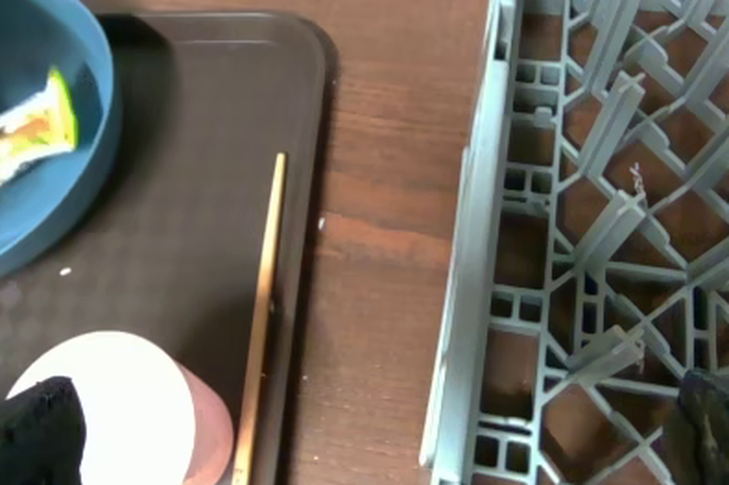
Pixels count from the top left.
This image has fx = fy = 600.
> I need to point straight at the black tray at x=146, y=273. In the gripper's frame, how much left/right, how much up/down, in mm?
The gripper should go 124 mm to the left and 102 mm down.
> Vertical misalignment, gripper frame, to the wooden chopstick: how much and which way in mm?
Approximately 150 mm down.
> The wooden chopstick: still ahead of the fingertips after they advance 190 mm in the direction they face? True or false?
false
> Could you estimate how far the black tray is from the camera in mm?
The depth is 336 mm.
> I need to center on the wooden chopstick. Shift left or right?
I'm going with left.
